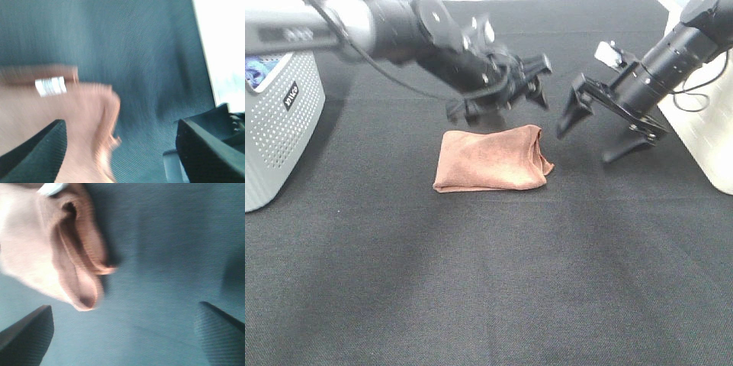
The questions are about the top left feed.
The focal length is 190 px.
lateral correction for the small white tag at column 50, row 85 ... Left.
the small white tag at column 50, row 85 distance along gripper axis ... 9.2 cm.
